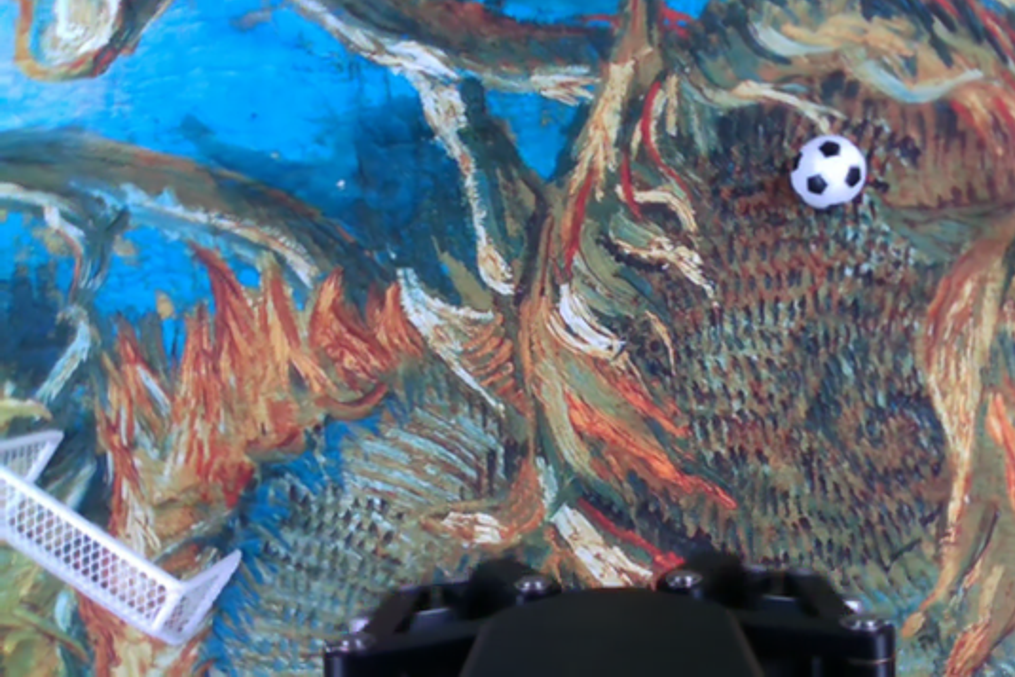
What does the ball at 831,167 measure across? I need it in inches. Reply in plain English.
From the image, the width of the ball at 831,167 is estimated at 1.4 inches.

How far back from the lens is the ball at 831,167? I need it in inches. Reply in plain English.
From the lens, the ball at 831,167 is about 16.4 inches away.

